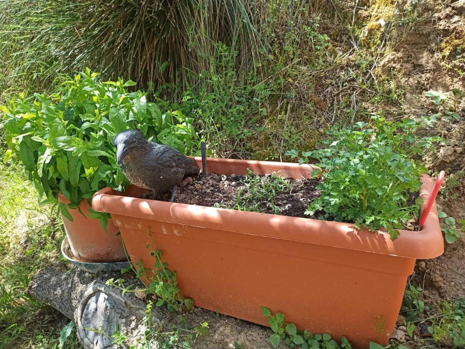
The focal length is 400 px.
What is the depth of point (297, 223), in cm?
70.3
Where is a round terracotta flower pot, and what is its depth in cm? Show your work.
Pixel: (91, 236)
Edge pixels: (58, 200), (121, 261)
Span in pixels = √((121 - 58)² + (261 - 200)²) = 88 px
Physical span ≈ 21.7 cm
Depth = focal length × physical span / span in pixels = 400 × 21.7 / 88 = 98.6 cm
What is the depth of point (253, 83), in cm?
128.8
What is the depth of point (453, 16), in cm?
102.1
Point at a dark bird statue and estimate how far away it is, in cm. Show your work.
Pixel: (152, 163)
Edge pixels: (113, 142), (196, 175)
Span in pixels = √((196 - 113)² + (175 - 142)²) = 89 px
Physical span ≈ 19.3 cm
Depth = focal length × physical span / span in pixels = 400 × 19.3 / 89 = 86.7 cm
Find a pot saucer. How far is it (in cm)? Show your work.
Pixel: (90, 264)
Edge pixels: (61, 252), (127, 267)
Span in pixels = √((127 - 61)² + (267 - 252)²) = 68 px
Physical span ≈ 17.1 cm
Depth = focal length × physical span / span in pixels = 400 × 17.1 / 68 = 100.6 cm
